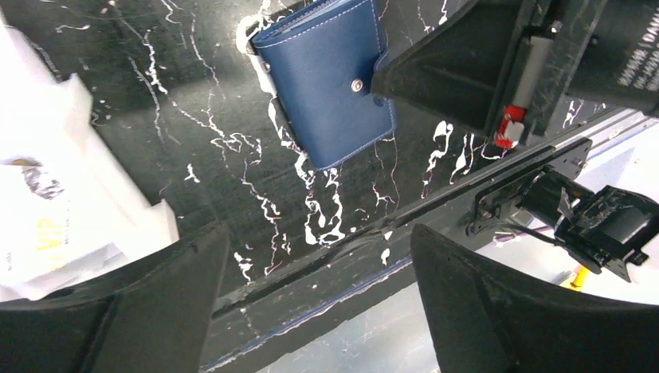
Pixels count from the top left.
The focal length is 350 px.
Range to the spot at 447,56 in centimeters?
About 18.2 cm
Length of the straight line joining the holder at 326,73 and the spot at 119,272 in centimeters?
About 16.5 cm
How far into the scene is the holder at 326,73, counting from the camera in centimeters?
About 21.4 cm
What is the depth value of the spot at 447,320 in centimeters?
About 10.9 cm
what is distance of the spot at 299,355 to the camera
Measure in centimeters.
About 42.8 cm
